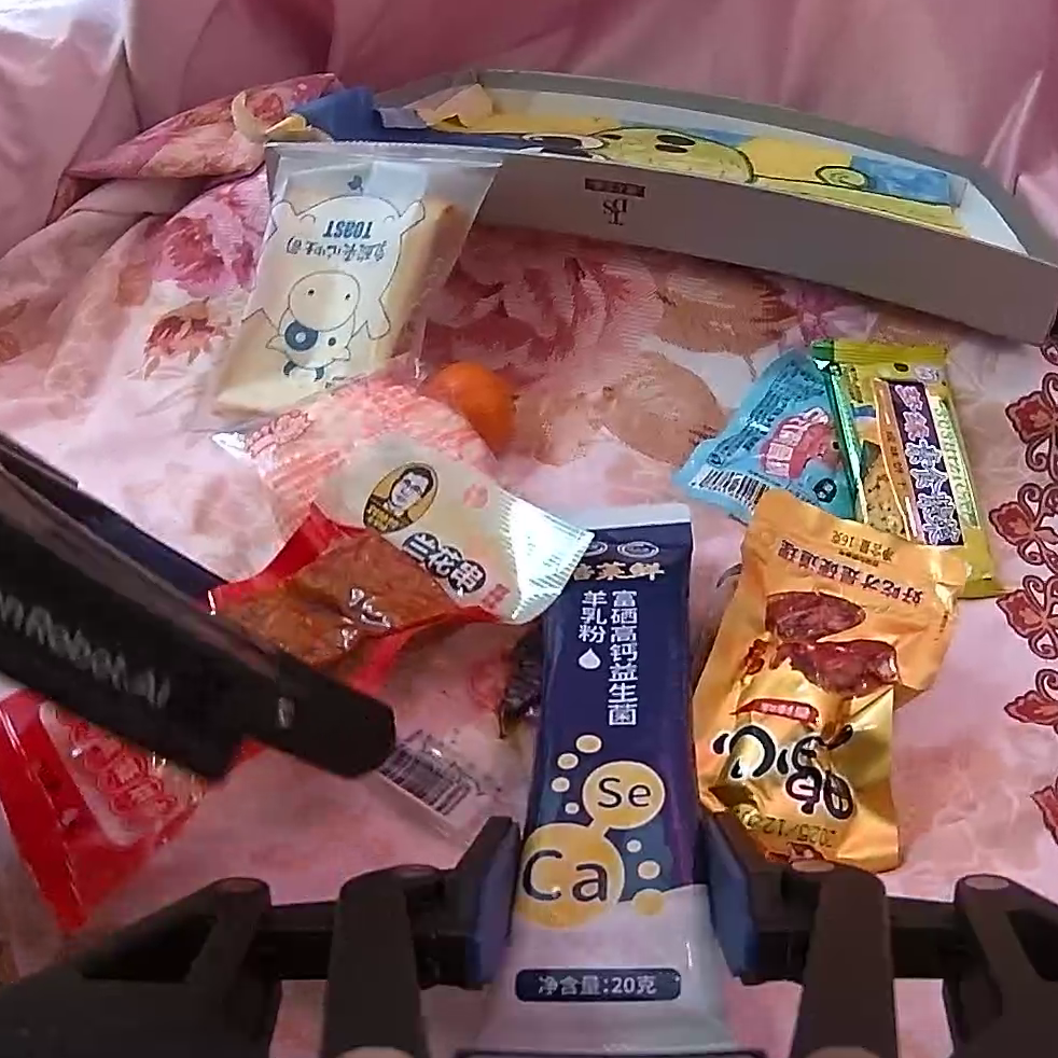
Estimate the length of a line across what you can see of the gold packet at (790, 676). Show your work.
Actual size ~ 4.8 cm
Edges: (709, 657), (897, 702)
Apparent size = sqrt((897 - 709)**2 + (702 - 657)**2) = 193 px
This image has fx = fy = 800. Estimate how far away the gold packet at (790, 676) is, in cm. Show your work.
Depth = focal length * actual size / apparent size = 800 * 4.8 / 193 = 19.9 cm
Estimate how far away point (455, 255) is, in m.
0.279
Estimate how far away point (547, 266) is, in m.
0.314
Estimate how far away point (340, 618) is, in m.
0.187
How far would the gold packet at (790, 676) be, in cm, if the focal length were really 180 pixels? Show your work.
Depth = focal length * actual size / apparent size = 180 * 4.8 / 193 = 4.5 cm
